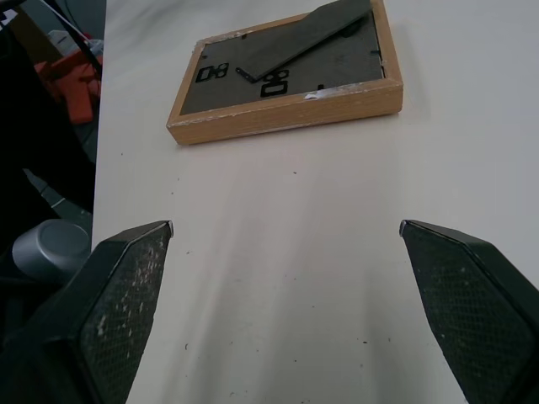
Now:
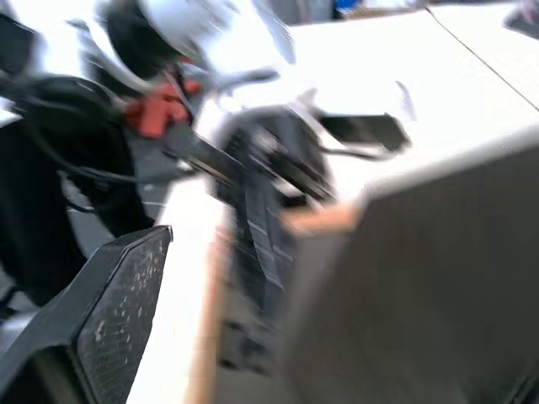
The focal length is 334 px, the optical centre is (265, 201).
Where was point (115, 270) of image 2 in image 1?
on the gripper
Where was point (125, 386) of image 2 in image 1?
on the gripper
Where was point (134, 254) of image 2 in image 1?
on the gripper
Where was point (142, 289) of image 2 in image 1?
on the gripper
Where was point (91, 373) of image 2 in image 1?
on the gripper
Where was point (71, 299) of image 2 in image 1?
on the gripper
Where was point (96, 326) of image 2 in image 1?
on the gripper
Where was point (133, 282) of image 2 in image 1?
on the gripper
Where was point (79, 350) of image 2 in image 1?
on the gripper
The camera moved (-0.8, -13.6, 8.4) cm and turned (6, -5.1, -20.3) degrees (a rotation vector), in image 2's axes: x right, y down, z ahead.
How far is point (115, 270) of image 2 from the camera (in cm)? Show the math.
Match in image 1: it moves with the camera, so can't triangulate
Depth ~ 6.8 cm
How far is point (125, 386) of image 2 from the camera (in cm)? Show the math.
Match in image 1: it moves with the camera, so can't triangulate
Depth ~ 6.9 cm
